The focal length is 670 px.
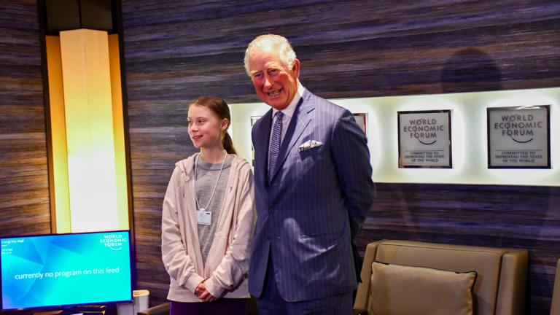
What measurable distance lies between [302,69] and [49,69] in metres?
1.89

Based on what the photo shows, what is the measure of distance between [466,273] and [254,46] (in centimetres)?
157

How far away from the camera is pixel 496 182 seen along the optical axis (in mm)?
3535

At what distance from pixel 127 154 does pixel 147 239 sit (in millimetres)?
630

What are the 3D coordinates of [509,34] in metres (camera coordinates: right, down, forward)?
(1.18, -0.63, 3.44)

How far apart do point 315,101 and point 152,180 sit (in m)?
2.45

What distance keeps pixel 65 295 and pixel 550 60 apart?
10.1ft

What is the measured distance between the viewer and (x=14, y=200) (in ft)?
14.9

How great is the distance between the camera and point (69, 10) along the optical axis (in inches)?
182

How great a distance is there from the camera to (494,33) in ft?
11.4

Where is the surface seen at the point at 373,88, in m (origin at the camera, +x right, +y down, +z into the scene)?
(0.54, -0.40, 3.86)

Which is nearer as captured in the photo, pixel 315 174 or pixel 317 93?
pixel 315 174

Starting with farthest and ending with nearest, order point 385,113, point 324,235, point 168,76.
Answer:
point 168,76 > point 385,113 > point 324,235

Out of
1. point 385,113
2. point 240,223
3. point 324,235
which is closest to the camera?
point 324,235

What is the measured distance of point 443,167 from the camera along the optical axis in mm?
3674

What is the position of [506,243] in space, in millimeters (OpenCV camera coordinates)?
(1198, 457, 3529)

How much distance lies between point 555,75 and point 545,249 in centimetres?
89

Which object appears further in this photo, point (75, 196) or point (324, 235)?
point (75, 196)

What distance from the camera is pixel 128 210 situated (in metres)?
4.87

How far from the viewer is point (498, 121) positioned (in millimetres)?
3500

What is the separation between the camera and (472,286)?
3248 millimetres

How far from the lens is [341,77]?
3961 mm
